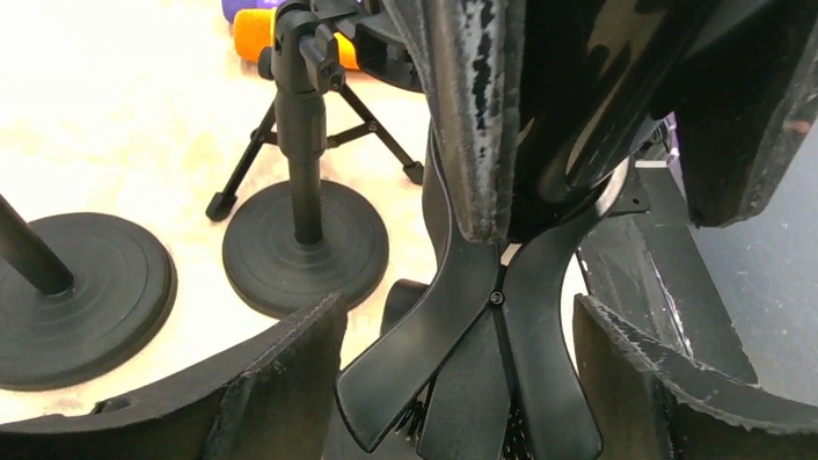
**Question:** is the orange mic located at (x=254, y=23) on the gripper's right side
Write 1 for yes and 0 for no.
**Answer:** 0

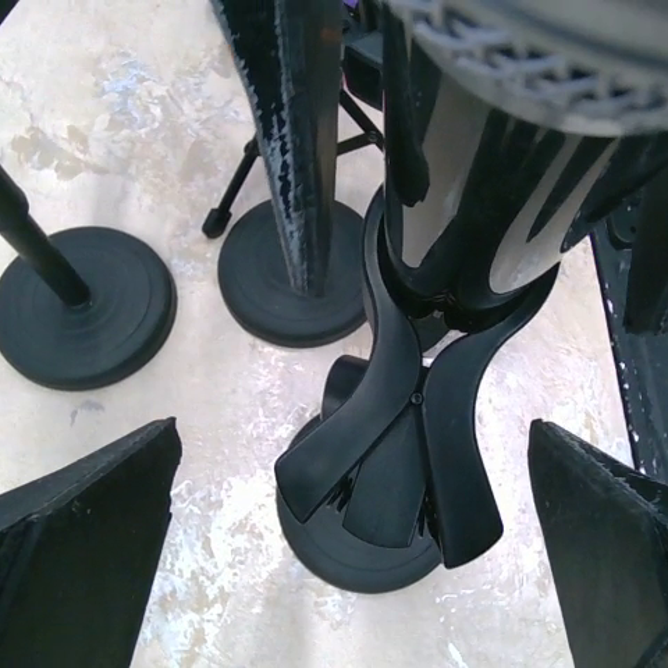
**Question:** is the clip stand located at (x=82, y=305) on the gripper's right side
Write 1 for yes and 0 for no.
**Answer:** 0

